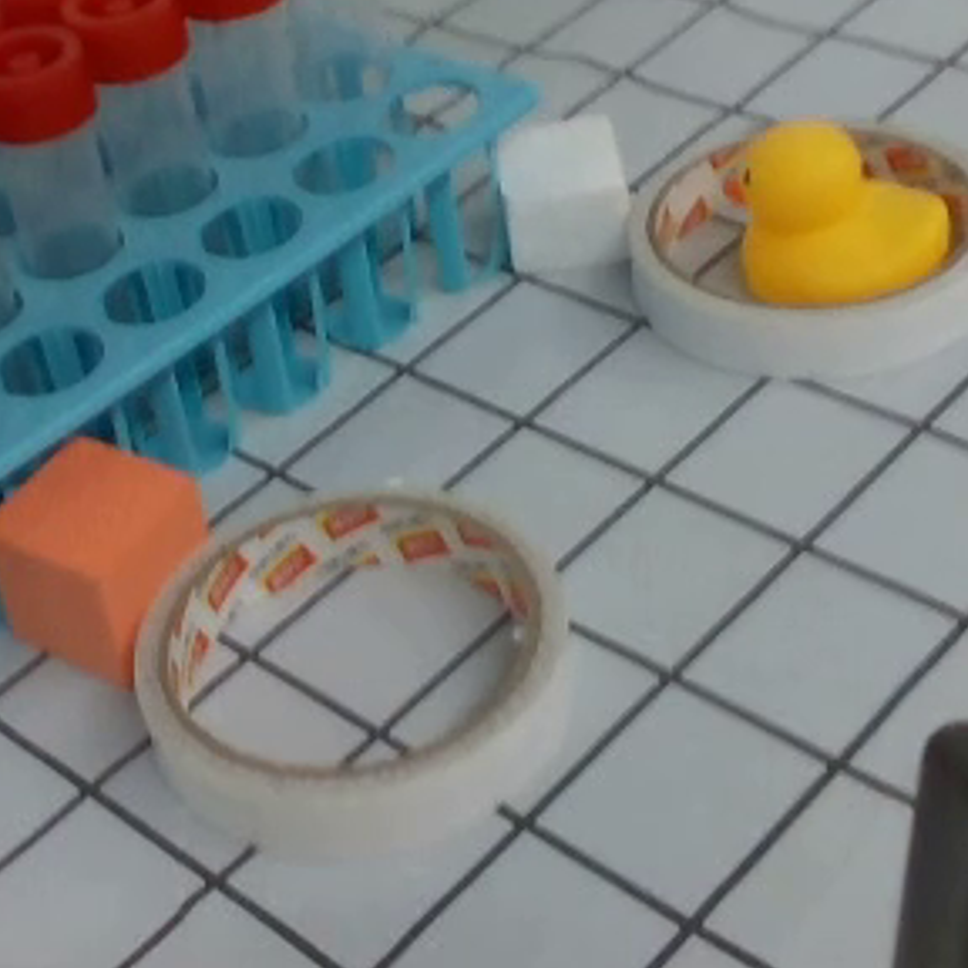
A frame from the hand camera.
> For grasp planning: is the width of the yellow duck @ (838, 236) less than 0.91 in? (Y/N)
N
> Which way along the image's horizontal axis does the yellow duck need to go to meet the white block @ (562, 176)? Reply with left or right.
left
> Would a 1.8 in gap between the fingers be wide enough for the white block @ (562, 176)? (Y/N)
Y
